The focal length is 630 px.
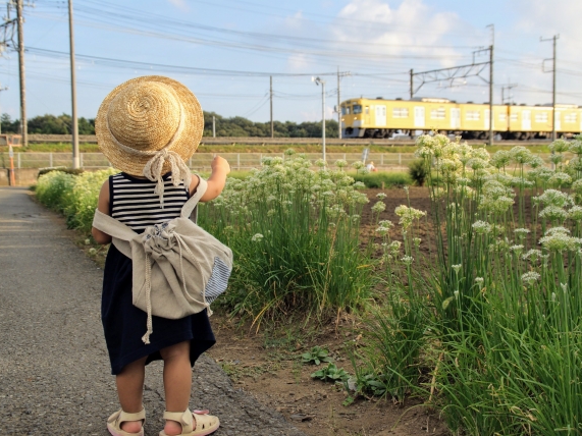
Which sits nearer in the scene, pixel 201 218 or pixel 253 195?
pixel 253 195

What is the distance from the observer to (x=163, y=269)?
2826mm

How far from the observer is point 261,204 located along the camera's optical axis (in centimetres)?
565

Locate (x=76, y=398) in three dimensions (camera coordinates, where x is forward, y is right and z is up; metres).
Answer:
(3.42, -1.16, -0.98)

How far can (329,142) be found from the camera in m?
47.4

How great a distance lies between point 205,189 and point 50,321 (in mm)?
2677

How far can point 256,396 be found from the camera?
3.59m

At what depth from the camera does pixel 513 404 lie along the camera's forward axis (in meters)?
2.43

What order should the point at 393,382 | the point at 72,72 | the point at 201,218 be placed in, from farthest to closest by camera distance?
the point at 72,72 → the point at 201,218 → the point at 393,382

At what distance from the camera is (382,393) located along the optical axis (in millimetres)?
3371

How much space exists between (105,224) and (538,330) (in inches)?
78.7

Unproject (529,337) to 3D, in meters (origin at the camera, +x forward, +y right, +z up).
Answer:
(2.61, 0.98, -0.49)

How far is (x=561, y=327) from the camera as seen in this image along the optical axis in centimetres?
256

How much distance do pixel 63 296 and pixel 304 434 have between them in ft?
12.2

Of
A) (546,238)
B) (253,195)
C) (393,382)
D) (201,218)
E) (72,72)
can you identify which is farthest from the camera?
(72,72)

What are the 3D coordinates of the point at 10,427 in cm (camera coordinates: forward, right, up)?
(303, -135, -100)

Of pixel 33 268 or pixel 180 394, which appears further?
pixel 33 268

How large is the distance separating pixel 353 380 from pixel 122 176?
1.69 metres

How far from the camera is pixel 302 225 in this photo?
5.04 meters

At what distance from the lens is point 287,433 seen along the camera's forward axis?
9.89 ft

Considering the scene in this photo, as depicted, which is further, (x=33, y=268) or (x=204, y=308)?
(x=33, y=268)

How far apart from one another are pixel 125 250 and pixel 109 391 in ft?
3.54

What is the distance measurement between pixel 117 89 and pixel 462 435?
2.30 m
